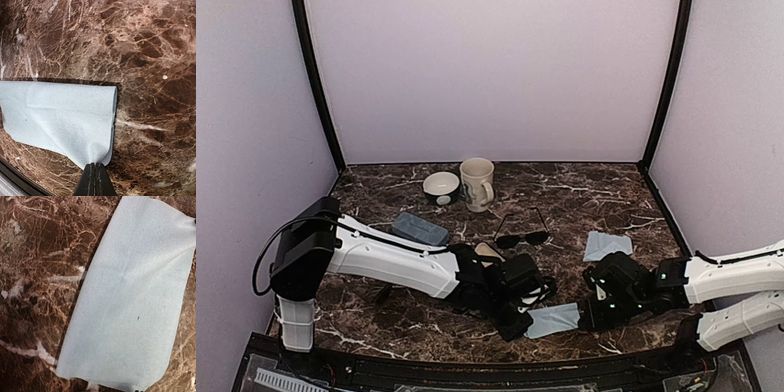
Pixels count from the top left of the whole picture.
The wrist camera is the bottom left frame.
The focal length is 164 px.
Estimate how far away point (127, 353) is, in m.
0.101
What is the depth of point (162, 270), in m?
0.101
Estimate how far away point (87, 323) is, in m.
0.095
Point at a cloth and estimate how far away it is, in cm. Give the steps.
Pixel: (130, 291)
Opposite edges: (84, 280), (180, 309)
Apparent span = sqrt((180 - 84)^2 + (309 - 280)^2) = 100 px
Actual span: about 6.5 cm
Depth = focal length * actual span / apparent span = 164 * 6.5 / 100 = 10.7 cm
